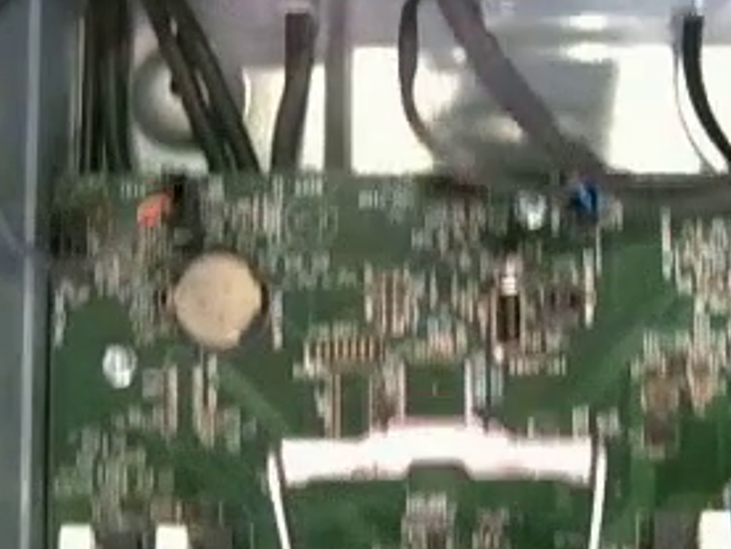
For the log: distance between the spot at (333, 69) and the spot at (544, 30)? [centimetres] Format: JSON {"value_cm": 5.3}
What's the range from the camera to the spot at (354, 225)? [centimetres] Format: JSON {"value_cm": 24.4}
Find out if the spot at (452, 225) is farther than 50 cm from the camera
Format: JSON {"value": false}
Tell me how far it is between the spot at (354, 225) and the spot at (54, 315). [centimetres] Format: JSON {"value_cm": 7.2}
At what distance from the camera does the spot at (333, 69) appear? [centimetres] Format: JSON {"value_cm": 26.4}
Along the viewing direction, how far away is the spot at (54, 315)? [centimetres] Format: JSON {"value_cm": 24.7}
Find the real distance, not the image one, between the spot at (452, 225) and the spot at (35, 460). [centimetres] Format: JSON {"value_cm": 10.8}
